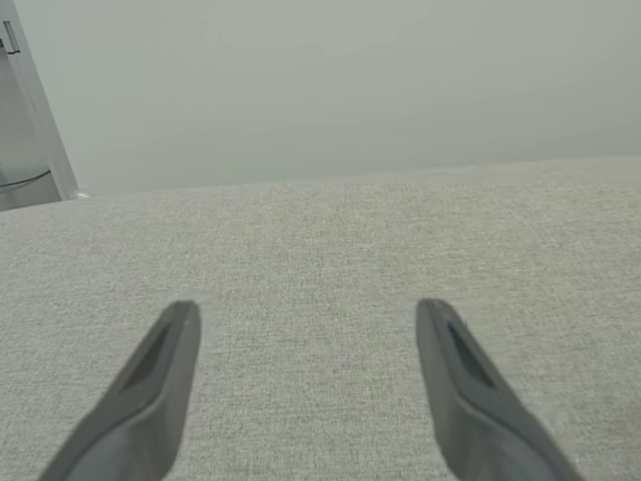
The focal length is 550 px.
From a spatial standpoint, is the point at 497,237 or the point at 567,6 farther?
the point at 567,6

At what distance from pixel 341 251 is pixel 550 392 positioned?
0.459ft

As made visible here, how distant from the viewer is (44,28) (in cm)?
60.1

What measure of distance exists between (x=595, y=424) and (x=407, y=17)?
48.0 cm

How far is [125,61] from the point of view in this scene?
2.029ft

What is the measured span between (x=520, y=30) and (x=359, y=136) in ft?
0.647

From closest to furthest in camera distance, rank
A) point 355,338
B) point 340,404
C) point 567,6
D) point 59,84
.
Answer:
1. point 340,404
2. point 355,338
3. point 567,6
4. point 59,84

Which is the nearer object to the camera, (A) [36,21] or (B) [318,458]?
(B) [318,458]

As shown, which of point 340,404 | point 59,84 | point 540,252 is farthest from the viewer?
point 59,84

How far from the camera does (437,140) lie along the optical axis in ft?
2.146

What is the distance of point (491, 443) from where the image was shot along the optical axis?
0.244ft

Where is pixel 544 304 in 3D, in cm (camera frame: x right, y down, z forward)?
(10.9, 3.1, 26.9)

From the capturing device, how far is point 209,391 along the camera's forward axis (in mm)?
236

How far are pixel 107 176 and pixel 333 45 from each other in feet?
1.096

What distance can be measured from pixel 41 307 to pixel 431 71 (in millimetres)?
474

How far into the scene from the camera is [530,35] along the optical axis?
0.590 meters

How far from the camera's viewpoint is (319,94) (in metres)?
0.629

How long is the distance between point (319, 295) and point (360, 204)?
0.109 meters

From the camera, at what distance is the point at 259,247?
0.334 meters

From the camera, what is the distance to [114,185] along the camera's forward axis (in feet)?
2.326

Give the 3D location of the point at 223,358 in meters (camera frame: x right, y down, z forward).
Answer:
(-0.046, 0.056, 0.252)

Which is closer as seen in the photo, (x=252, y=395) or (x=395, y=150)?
(x=252, y=395)

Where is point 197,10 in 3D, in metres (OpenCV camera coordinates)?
(-0.130, -0.244, 0.585)
